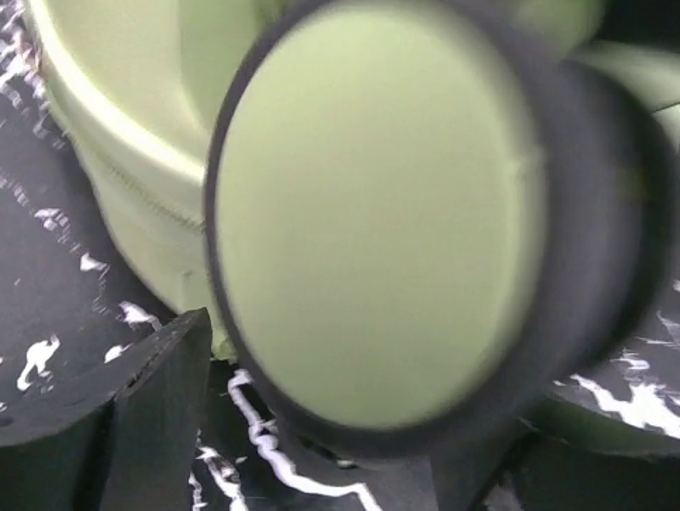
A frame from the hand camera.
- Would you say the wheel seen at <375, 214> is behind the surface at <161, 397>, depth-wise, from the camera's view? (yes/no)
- no
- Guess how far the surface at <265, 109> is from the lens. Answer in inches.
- ~2.6 in
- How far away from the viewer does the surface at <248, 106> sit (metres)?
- ~0.067 m
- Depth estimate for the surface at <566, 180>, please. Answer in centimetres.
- ~4.5 cm
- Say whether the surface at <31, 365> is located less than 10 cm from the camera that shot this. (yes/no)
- no
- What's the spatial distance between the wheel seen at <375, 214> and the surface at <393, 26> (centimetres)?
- ~1.8 cm
